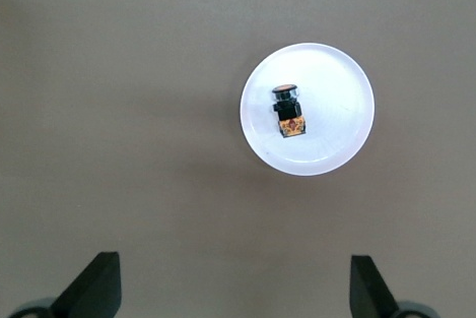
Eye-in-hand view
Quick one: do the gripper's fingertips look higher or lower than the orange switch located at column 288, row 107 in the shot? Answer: In the shot, the gripper's fingertips appear lower than the orange switch located at column 288, row 107.
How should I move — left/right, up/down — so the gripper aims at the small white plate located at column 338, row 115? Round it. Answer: The move is 0.12 meters to the right and 0.02 meters up.
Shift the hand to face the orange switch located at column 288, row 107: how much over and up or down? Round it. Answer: The move is 0.05 meters to the right and 0.04 meters up.
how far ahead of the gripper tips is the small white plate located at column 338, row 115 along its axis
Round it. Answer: It's 0.40 meters.
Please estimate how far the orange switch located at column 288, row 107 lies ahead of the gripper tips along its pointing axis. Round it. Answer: 0.37 meters from the fingertips.
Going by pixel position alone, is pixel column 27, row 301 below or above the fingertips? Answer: In the photo, pixel column 27, row 301 is below the fingertips.
